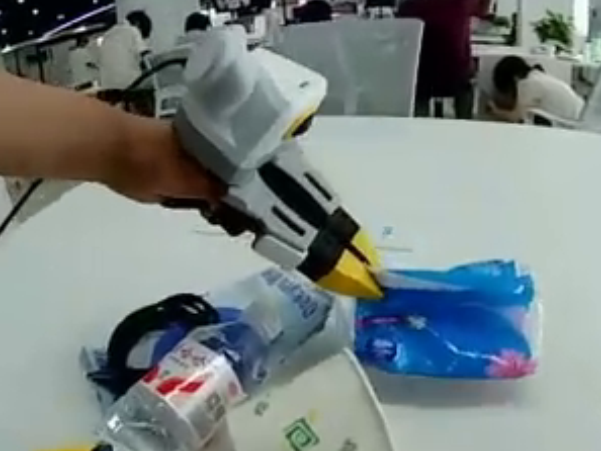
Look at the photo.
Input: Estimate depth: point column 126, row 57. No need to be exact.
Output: 3669 mm.
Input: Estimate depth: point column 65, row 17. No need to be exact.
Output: 5547 mm.
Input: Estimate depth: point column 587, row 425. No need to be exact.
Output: 238 mm.
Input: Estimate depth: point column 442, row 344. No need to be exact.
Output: 281 mm.
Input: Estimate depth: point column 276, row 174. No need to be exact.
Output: 291 mm.
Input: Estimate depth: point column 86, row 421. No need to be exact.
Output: 311 mm.
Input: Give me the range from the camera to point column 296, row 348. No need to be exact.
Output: 351 mm.
